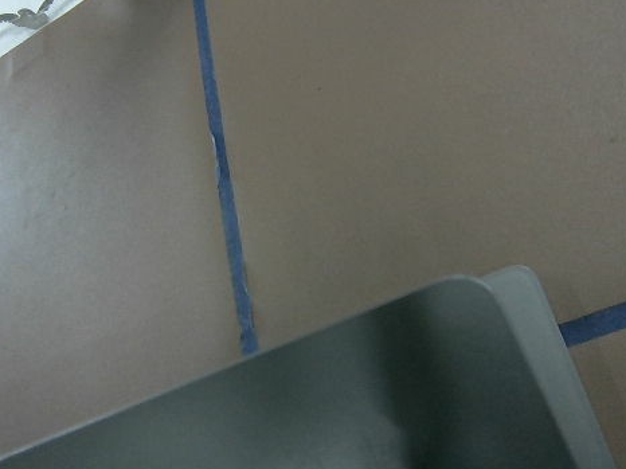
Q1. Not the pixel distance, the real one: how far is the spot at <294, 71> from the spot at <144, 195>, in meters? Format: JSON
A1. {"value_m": 0.128}

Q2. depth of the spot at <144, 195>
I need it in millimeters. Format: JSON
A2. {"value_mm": 415}

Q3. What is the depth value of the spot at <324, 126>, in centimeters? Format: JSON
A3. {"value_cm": 35.8}

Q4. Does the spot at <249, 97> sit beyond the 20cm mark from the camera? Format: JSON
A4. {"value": true}

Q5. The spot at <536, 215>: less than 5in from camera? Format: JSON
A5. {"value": false}

